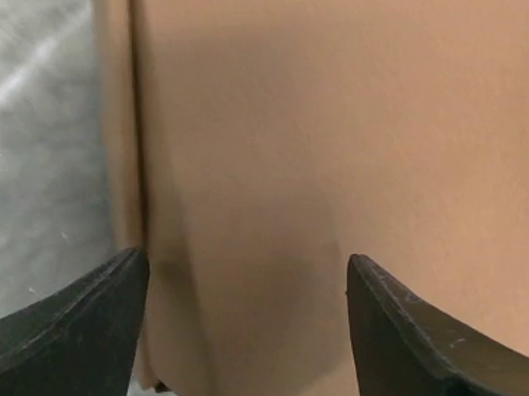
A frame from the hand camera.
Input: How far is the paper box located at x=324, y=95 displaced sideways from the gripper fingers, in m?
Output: right: 0.022 m
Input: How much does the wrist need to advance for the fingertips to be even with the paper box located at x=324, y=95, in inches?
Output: 1.8 in
